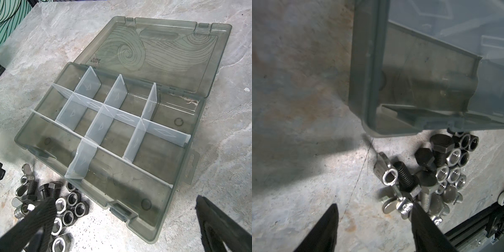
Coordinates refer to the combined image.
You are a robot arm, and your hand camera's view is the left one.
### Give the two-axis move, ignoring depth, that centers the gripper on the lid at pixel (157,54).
3.2 inches to the right and 2.9 inches up

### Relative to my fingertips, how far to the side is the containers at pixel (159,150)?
2.5 inches to the right

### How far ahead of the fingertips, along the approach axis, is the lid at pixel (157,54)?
11.9 inches

